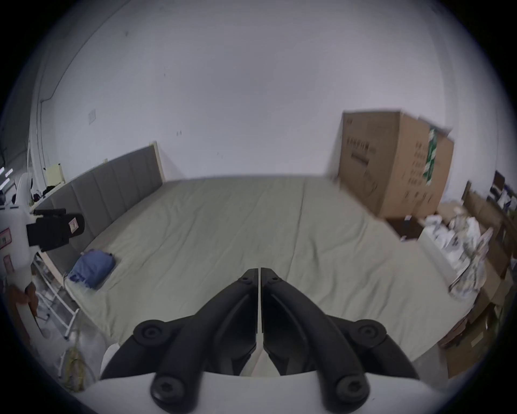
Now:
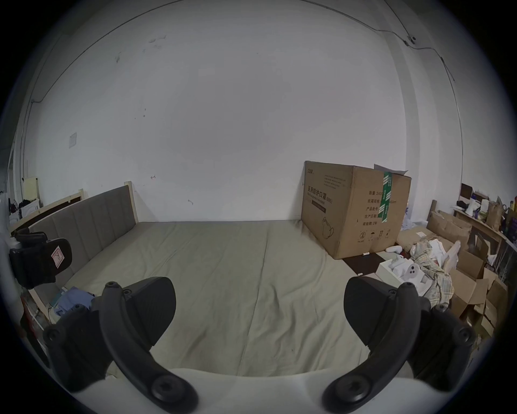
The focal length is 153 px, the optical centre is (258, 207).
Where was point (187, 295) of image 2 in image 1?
[213, 248]
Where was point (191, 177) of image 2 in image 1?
[220, 129]
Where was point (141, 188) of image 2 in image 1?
[167, 146]
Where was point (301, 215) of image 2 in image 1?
[339, 171]
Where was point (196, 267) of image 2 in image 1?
[225, 218]
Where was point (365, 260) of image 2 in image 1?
[406, 226]
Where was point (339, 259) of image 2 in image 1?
[382, 218]
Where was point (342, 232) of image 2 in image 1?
[387, 186]
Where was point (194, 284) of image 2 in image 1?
[222, 235]
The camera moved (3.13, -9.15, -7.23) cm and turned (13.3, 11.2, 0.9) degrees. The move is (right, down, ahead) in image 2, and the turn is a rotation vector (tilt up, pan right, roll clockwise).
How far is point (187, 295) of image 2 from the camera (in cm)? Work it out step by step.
In image 1: (213, 248)
Lens distortion: too large to triangulate
Estimated depth ≈ 48.6 cm
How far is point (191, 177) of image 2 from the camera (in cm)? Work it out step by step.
In image 1: (220, 129)
Lens distortion: too large to triangulate
Estimated depth ≈ 110.9 cm
